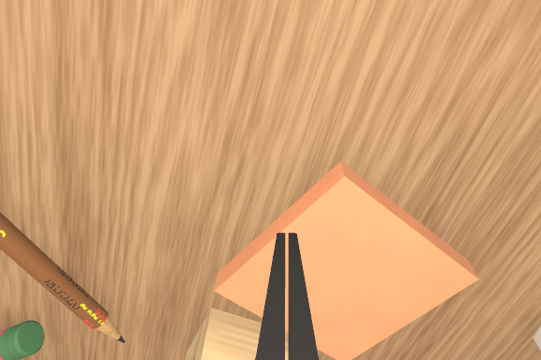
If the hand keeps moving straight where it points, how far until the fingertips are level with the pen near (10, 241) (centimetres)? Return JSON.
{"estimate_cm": 1.4}

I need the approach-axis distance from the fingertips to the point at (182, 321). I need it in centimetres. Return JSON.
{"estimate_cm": 2.4}

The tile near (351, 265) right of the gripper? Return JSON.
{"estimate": true}

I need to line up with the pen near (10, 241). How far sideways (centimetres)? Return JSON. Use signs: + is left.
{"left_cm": 10.8}

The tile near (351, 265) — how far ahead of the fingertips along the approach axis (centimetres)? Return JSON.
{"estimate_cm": 1.2}

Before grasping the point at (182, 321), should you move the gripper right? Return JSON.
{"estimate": false}

